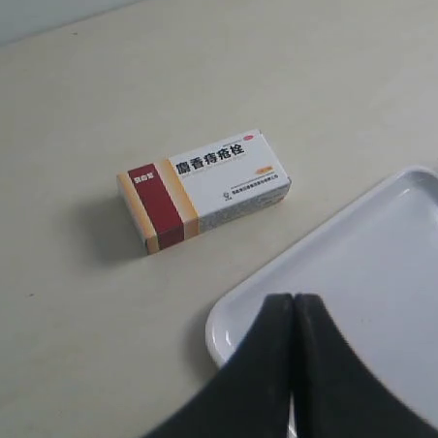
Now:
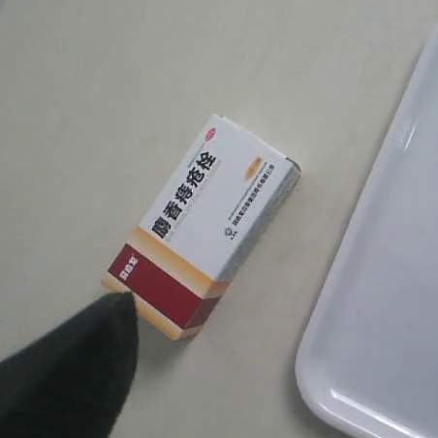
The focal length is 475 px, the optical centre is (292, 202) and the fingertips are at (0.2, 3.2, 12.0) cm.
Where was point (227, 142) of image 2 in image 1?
[256, 148]
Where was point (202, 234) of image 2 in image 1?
[206, 187]
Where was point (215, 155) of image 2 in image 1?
[244, 150]
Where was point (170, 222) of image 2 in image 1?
[190, 168]
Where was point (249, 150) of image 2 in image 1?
[267, 160]
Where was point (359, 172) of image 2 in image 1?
[318, 219]
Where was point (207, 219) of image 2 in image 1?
[215, 180]
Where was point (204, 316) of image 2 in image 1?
[168, 243]
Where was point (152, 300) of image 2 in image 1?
[147, 204]
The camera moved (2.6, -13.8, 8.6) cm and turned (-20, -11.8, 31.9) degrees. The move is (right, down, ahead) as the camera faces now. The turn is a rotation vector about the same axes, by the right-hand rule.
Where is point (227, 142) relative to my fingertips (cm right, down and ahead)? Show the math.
In image 1: (256, 148)
Lens distortion: small
Corrected for the turn = (256, 148) rotated by (20, 11.8, -31.9) degrees = (277, -22)
Parallax in y = -22 - 142 = -164 px
Pixels from centre = -22 - 202 = -224 px
Depth = (focal length * move down - pixels from centre * move ahead) / parallax = (475 * (-13.8) - (-224) * 8.6) / (-164) = (-6555 - (-1926.4)) / (-164) = -4628.6 / (-164) = 28.2 cm
Right of the camera = (x - centre x) * depth / focal length = (227 - 292) * 28.2 / 475 = -3.9 cm
Down from the camera = (y - centre y) * depth / focal length = (142 - 202) * 28.2 / 475 = -3.6 cm
Offset = (right, down, depth) - fingertips = (-3.9, -3.6, 28.2) - (0.2, 3.2, 12.0) = (-4.1, -6.8, 16.2) cm
Is that point where the fingertips would close? no
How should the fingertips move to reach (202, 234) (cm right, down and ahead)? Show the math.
In image 1: (206, 187)
Lens distortion: small
Corrected for the turn = (206, 187) rotated by (20, 11.8, -31.9) degrees = (257, 47)
Parallax in y = 47 - 234 = -187 px
Pixels from centre = 47 - 202 = -155 px
Depth = (focal length * move down - pixels from centre * move ahead) / parallax = (475 * (-13.8) - (-155) * 8.6) / (-187) = (-6555 - (-1333)) / (-187) = -5222 / (-187) = 27.9 cm
Right of the camera = (x - centre x) * depth / focal length = (202 - 292) * 27.9 / 475 = -5.3 cm
Down from the camera = (y - centre y) * depth / focal length = (234 - 202) * 27.9 / 475 = 1.9 cm
Offset = (right, down, depth) - fingertips = (-5.3, 1.9, 27.9) - (0.2, 3.2, 12.0) = (-5.5, -1.3, 15.9) cm
Is that point where the fingertips would close? no
